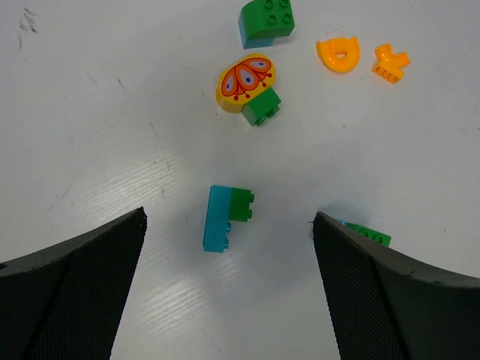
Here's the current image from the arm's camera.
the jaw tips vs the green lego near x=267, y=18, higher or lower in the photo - lower
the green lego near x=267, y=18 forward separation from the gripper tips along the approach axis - 22.8 centimeters
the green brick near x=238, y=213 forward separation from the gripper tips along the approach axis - 7.7 centimeters
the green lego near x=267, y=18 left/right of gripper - right
